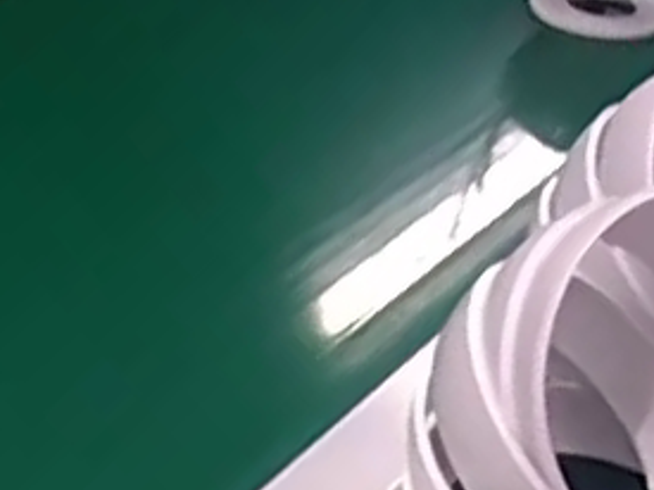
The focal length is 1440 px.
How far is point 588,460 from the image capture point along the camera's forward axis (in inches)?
20.67

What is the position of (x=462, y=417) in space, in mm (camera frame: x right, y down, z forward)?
(40, 51, 429)

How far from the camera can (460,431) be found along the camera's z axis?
1.412 ft

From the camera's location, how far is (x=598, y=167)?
0.53 m

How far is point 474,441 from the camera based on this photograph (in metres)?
0.43

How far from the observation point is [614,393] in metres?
0.51

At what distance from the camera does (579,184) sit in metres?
0.54

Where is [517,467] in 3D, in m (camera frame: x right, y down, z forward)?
(0.055, 0.065, 0.414)

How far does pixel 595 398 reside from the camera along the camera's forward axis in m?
0.52

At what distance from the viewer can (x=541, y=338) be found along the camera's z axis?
0.41m

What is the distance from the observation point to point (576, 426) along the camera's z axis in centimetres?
52.5
